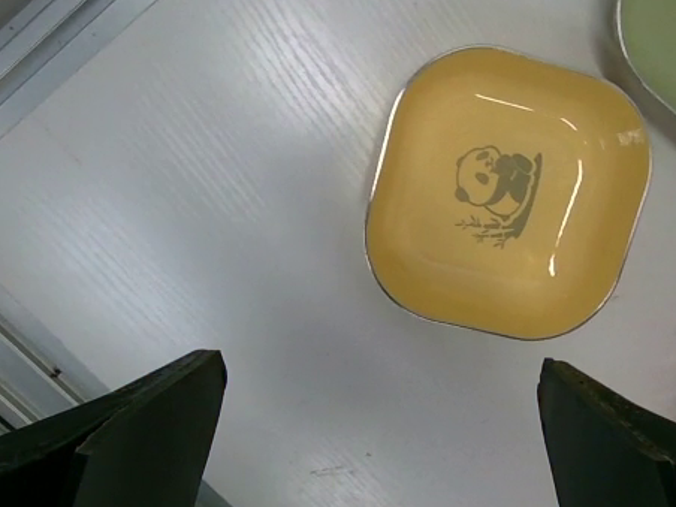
Q: If this photo were flipped left-to-right, on which side would the yellow plate at x=512, y=181 appear, left or right?
A: Left.
Q: Bucketing x into two bins where bin 0 is the right half, which does the yellow plate at x=512, y=181 fall in, column 1 or column 0?
A: Column 0.
